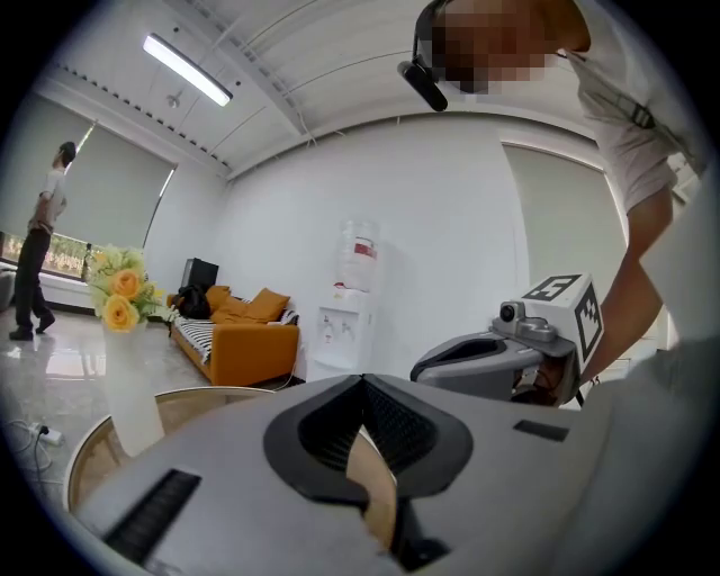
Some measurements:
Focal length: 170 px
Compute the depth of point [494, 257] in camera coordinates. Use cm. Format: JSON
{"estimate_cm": 93.0}
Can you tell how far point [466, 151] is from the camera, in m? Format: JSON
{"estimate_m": 1.092}
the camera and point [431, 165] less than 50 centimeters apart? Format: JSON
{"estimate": false}
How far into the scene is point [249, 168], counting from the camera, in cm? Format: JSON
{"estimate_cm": 222.8}
